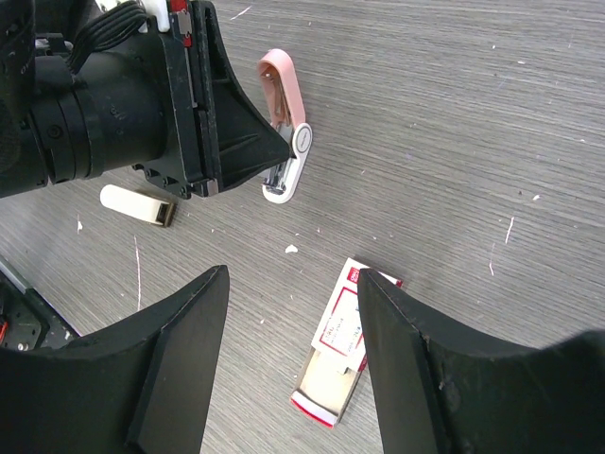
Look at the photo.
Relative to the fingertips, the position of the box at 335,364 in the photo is lower.
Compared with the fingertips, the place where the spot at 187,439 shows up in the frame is lower.
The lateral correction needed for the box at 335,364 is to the right.
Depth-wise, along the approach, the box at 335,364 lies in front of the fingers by 13 millimetres.
